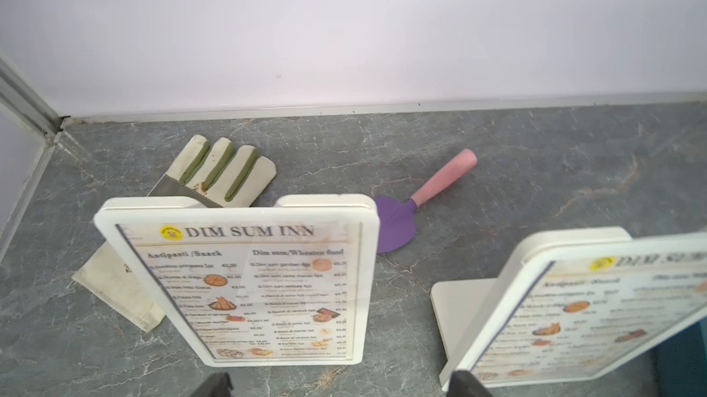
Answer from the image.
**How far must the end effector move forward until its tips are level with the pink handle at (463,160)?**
Roughly 337 millimeters

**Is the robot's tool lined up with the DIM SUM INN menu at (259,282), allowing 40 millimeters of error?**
Nope

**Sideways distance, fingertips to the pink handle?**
Right 179 millimeters

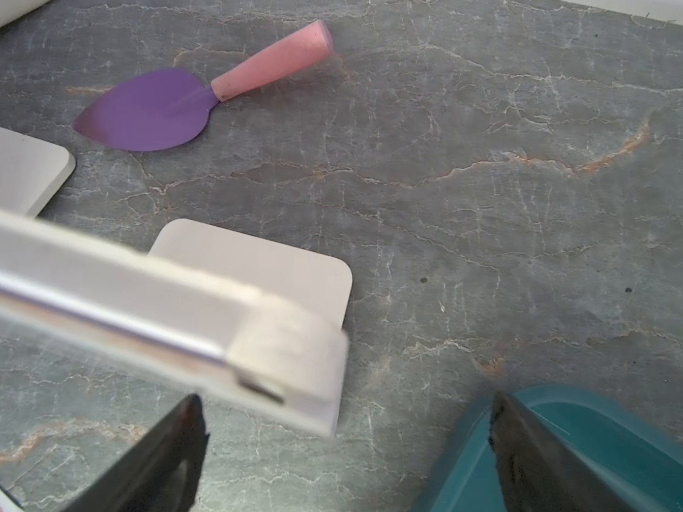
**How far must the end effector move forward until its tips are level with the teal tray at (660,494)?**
Roughly 51 millimeters

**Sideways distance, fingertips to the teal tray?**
Right 182 millimeters

